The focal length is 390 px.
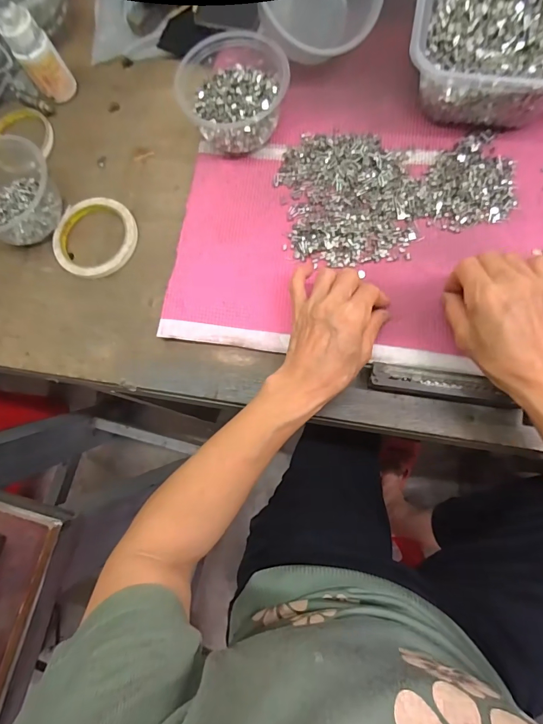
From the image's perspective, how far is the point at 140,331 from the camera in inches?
17.08

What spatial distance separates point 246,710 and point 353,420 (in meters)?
0.243

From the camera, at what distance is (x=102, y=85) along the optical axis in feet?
1.702

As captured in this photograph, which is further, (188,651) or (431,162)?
(431,162)

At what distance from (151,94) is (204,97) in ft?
0.374

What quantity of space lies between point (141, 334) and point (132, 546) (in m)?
0.218

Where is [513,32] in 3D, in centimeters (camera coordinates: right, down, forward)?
(24.4, -33.1, 40.6)

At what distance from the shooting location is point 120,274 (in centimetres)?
45.0

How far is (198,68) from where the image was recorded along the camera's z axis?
17.35 inches

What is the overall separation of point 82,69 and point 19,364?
0.394 metres

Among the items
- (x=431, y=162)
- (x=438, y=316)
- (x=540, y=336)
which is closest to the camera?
(x=540, y=336)

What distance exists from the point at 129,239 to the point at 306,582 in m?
0.438

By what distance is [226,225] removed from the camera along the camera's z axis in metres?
0.441

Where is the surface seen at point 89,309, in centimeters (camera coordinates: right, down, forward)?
(-20.3, -5.9, 44.0)

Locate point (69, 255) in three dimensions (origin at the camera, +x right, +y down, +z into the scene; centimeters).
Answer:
(-23.4, -12.3, 46.1)

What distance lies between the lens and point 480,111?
39.8 centimetres

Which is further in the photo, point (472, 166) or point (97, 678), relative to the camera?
point (472, 166)

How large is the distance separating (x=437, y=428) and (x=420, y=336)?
0.299ft

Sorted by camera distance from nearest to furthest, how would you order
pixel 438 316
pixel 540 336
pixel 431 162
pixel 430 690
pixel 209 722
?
1. pixel 209 722
2. pixel 430 690
3. pixel 540 336
4. pixel 438 316
5. pixel 431 162

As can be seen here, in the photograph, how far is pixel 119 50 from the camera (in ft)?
1.721

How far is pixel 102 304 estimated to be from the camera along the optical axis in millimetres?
441

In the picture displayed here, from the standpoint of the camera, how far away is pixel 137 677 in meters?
0.217

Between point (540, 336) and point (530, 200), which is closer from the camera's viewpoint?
point (540, 336)
